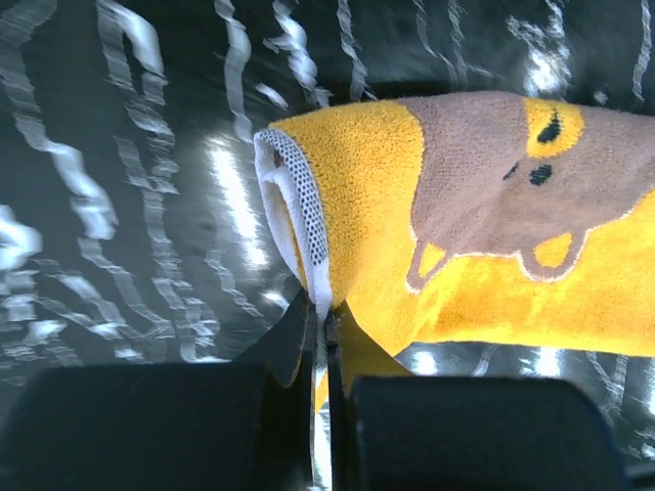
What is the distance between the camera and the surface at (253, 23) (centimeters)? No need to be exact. 18
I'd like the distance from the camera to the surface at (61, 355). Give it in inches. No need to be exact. 10
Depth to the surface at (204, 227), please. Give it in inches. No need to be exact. 9
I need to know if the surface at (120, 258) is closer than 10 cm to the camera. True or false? false
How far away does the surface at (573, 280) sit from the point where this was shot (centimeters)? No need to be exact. 22
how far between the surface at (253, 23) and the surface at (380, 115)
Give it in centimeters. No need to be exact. 9
